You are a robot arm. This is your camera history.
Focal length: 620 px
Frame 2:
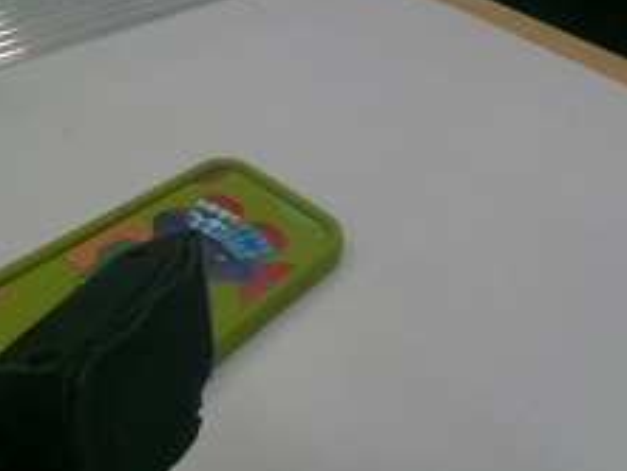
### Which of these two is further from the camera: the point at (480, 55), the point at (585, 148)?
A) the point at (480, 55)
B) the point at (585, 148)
A

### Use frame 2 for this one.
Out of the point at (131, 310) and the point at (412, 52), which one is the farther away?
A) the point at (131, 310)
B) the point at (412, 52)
B

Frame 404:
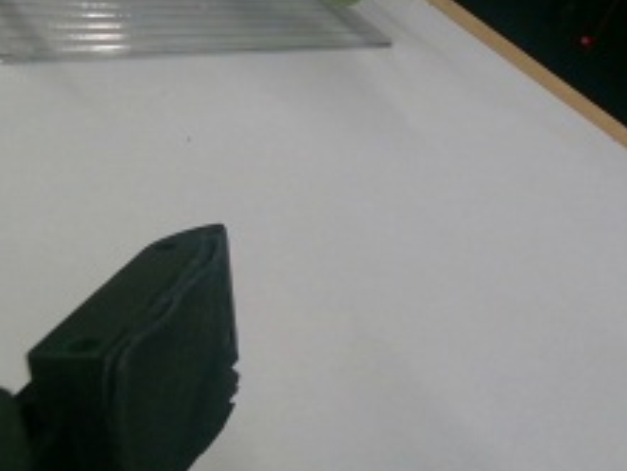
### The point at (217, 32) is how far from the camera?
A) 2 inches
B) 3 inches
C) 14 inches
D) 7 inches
C

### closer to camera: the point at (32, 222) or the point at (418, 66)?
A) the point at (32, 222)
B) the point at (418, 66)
A

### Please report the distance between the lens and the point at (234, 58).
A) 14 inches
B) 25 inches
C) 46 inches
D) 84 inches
A

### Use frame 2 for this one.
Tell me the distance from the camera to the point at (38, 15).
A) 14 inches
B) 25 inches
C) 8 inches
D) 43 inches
A

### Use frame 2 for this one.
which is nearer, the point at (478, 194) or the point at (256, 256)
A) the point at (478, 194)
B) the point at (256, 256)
B

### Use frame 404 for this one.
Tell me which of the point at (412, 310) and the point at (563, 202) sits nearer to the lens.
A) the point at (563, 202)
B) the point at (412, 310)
B

